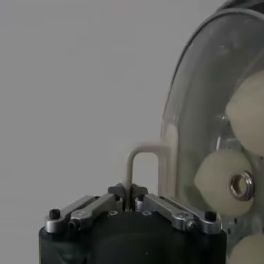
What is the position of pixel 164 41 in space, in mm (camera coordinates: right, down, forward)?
(76, -212, 565)

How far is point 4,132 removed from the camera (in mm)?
487

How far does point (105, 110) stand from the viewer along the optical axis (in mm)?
526

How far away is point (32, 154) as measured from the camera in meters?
0.493

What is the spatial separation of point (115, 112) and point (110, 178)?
14.8cm

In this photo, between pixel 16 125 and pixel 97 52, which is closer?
pixel 16 125

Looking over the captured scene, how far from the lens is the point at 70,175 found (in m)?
0.502

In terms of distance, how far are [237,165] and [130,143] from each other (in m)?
0.281

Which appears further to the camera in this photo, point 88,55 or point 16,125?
point 88,55

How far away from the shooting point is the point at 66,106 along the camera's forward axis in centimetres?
51.3

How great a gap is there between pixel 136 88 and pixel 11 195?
1.174 ft

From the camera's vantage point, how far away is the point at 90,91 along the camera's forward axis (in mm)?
524

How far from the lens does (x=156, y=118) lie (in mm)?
546

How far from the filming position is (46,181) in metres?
0.493

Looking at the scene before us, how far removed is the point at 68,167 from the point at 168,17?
421 mm

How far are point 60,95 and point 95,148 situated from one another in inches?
5.49

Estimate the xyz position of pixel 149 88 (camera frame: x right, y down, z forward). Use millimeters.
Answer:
(39, -100, 549)

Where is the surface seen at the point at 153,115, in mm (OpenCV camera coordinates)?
(47, -38, 545)

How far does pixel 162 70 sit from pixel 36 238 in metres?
0.465

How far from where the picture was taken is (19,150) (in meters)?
0.489
